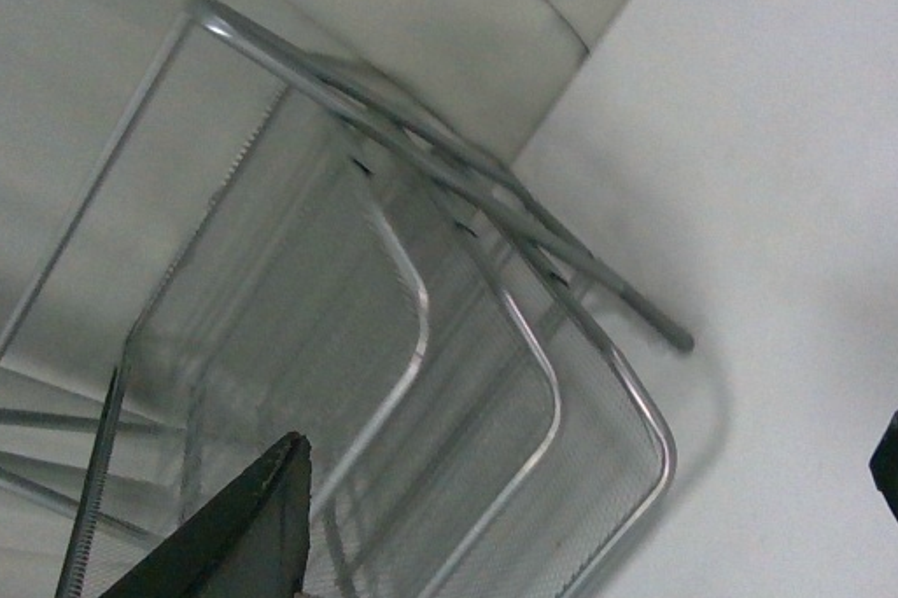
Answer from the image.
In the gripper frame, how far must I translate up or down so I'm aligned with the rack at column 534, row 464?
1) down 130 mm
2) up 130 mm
1) down 130 mm
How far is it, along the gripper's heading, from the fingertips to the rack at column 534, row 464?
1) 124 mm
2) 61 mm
1) 124 mm
